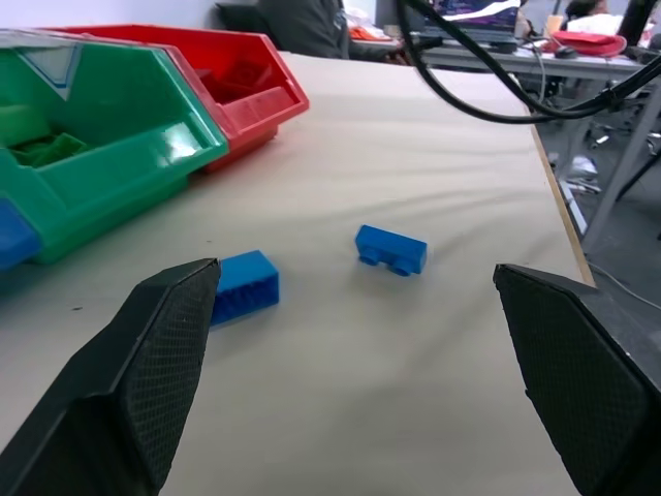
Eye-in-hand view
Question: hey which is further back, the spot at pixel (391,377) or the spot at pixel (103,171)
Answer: the spot at pixel (103,171)

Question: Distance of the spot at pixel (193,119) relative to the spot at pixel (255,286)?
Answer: roughly 0.129 metres

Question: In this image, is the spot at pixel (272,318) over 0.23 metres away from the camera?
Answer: no

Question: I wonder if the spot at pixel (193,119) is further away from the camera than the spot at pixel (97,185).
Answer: yes

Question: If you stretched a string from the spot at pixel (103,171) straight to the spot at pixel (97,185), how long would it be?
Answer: roughly 0.009 metres

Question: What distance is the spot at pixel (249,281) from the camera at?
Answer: roughly 0.161 metres

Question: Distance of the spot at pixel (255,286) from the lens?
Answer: roughly 0.165 metres

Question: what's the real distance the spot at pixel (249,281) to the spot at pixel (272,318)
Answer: roughly 0.018 metres

